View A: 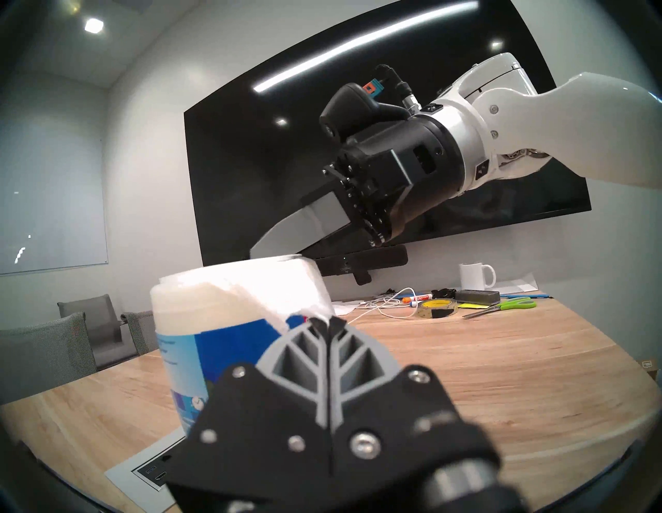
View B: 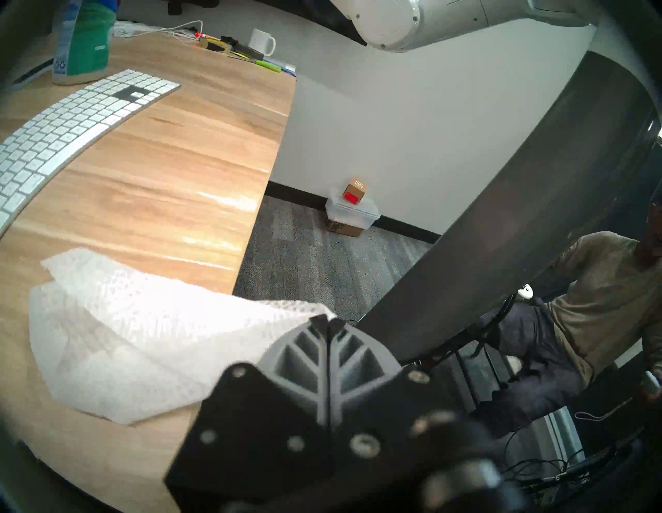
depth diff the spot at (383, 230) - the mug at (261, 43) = 104 cm.
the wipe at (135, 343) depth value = 12 cm.
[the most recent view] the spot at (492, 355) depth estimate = 139 cm.
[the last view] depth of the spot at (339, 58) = 108 cm.
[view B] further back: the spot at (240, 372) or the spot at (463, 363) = The spot at (463, 363).
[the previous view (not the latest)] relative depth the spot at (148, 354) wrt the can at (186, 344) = 60 cm.
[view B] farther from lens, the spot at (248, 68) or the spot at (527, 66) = The spot at (527, 66).
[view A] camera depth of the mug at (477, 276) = 80 cm.
